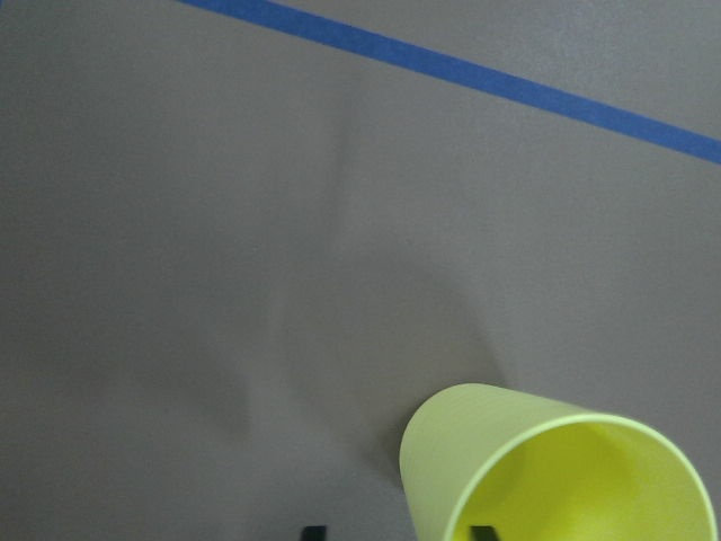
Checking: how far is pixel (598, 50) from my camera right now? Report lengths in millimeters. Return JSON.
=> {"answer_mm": 217}
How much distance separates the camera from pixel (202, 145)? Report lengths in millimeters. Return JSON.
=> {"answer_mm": 190}
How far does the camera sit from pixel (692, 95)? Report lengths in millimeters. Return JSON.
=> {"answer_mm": 225}
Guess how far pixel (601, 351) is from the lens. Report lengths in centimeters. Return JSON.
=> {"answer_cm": 21.9}
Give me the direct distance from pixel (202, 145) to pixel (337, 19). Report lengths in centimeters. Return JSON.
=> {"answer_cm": 7.0}
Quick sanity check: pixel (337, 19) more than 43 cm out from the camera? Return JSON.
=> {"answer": false}
